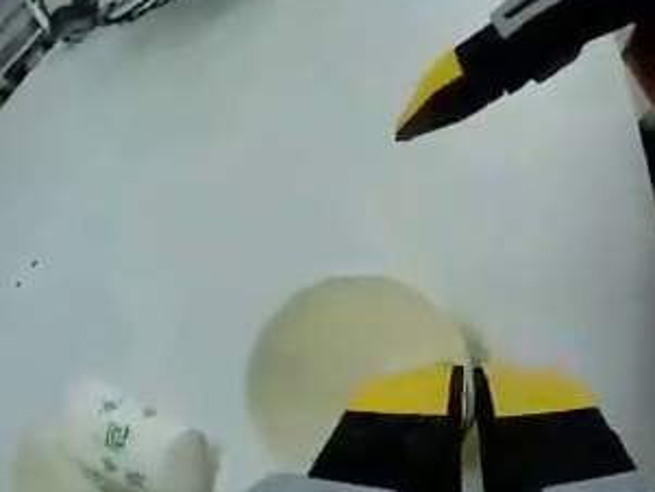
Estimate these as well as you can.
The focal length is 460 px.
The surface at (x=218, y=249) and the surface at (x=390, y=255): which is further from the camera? the surface at (x=218, y=249)
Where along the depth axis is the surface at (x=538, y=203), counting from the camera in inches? ~11.4 inches
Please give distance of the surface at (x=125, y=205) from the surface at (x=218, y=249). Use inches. ~6.1 inches
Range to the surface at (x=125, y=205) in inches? ~17.9 inches
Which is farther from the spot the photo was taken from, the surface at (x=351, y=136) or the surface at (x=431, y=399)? the surface at (x=351, y=136)
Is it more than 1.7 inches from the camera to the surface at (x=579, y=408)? yes
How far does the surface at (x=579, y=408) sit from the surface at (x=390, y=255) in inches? ~9.3 inches
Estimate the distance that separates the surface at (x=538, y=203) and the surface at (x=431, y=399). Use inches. ~9.3 inches
